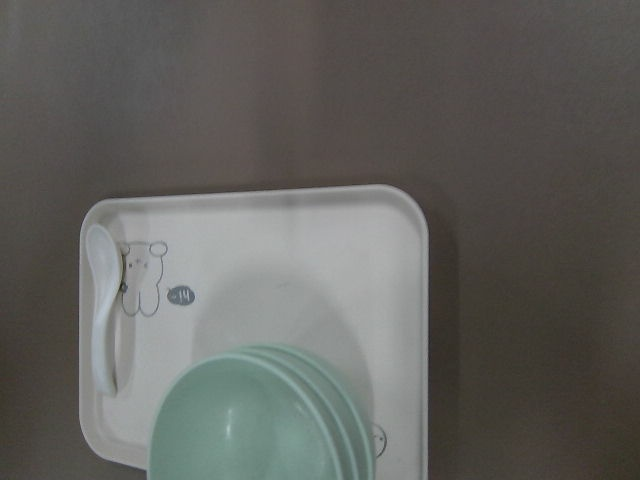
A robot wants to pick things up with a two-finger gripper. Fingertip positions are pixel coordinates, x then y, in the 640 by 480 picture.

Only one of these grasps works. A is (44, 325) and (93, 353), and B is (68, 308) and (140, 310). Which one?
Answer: B

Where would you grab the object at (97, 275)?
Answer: [[77, 324], [124, 330]]

